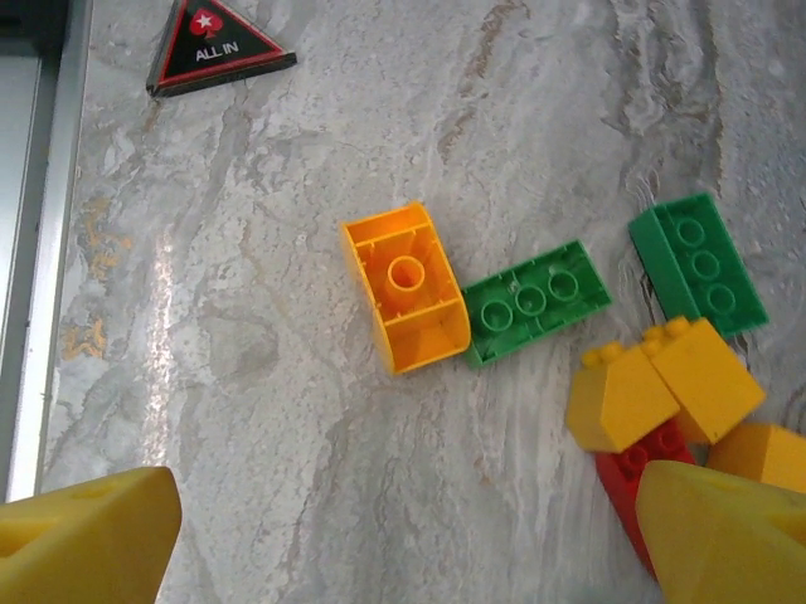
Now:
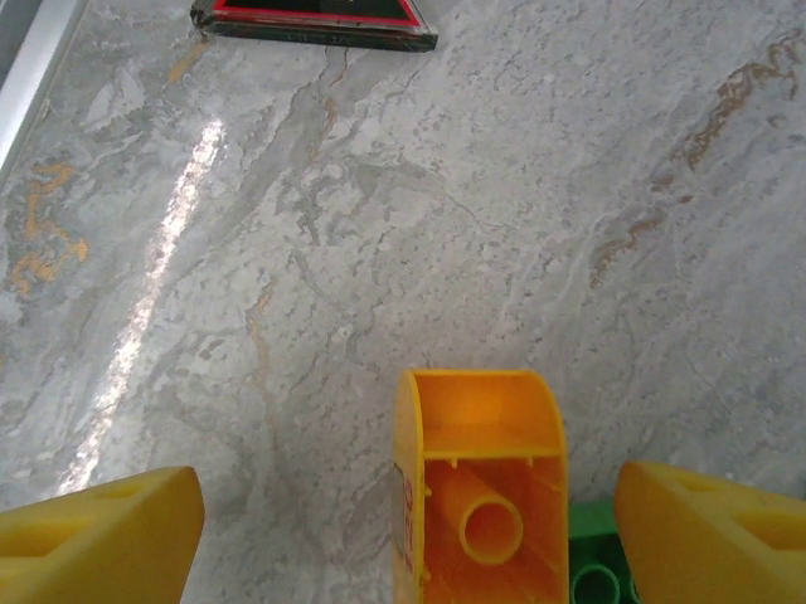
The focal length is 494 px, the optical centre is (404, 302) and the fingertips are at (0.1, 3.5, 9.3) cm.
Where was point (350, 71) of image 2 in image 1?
[252, 91]
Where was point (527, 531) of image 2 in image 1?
[426, 269]
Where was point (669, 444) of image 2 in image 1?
[529, 238]
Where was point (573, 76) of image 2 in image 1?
[388, 49]
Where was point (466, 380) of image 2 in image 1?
[376, 222]
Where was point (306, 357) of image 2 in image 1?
[284, 259]
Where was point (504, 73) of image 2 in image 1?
[345, 62]
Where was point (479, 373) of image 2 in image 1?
[380, 214]
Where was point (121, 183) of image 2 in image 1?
[137, 197]
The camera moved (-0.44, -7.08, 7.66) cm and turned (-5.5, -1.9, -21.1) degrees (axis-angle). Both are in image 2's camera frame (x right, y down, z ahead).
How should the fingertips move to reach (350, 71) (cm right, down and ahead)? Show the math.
In image 1: (252, 91)
Lens distortion: small
Without the rotation = (252, 91) rotated by (5.5, 1.9, 21.1) degrees = (360, -5)
Shift in y = -5 - 71 = -76 px
Pixels from centre = -5 - 302 = -307 px
Depth = (focal length * move down - pixels from centre * move ahead) / shift = (494 * (-7.08) - (-307) * 7.66) / (-76) = (-3497.52 - (-2351.62)) / (-76) = -1145.9 / (-76) = 15.1 cm
Right of the camera = (x - centre x) * depth / focal length = (350 - 404) * 15.1 / 494 = -1.7 cm
Down from the camera = (y - centre y) * depth / focal length = (71 - 302) * 15.1 / 494 = -7.1 cm
From the fingertips = (right, down, depth) - fingertips = (-1.7, -7.1, 15.1) - (0.1, 3.5, 9.3) = (-1.8, -10.6, 5.8) cm
If I closed now, would that point be between the fingertips? no
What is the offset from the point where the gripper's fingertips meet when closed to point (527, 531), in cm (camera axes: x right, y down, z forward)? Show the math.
In image 1: (426, 269)
Lens distortion: small
Without the rotation = (426, 269) rotated by (5.5, 1.9, 21.1) degrees = (462, 235)
Shift in y = 235 - 531 = -296 px
Pixels from centre = 235 - 302 = -67 px
Depth = (focal length * move down - pixels from centre * move ahead) / shift = (494 * (-7.08) - (-67) * 7.66) / (-296) = (-3497.52 - (-513.22)) / (-296) = -2984.3 / (-296) = 10.1 cm
Right of the camera = (x - centre x) * depth / focal length = (527 - 404) * 10.1 / 494 = 2.5 cm
Down from the camera = (y - centre y) * depth / focal length = (531 - 302) * 10.1 / 494 = 4.7 cm
From the fingertips = (right, down, depth) - fingertips = (2.5, 4.7, 10.1) - (0.1, 3.5, 9.3) = (2.4, 1.2, 0.8) cm
If I closed now, would that point be between the fingertips? maybe
